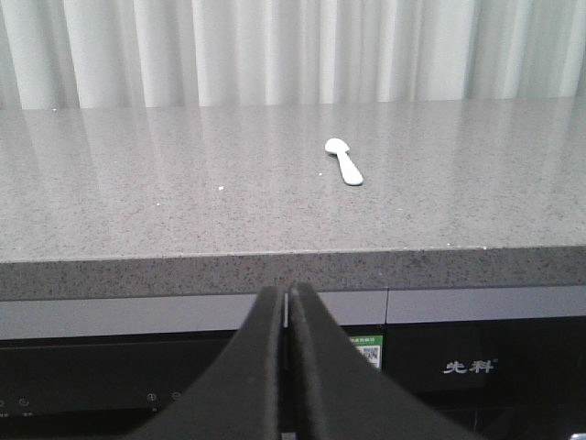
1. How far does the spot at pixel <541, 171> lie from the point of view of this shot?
55.1 centimetres
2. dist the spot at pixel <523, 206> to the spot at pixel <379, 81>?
58.6 centimetres
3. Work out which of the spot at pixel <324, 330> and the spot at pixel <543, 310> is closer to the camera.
the spot at pixel <324, 330>
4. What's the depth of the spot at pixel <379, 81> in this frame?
98.2 centimetres
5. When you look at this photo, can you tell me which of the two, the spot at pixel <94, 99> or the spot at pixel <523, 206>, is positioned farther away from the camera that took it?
the spot at pixel <94, 99>
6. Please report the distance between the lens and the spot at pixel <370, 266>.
39.4 centimetres
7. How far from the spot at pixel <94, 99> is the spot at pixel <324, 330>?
101.1 centimetres
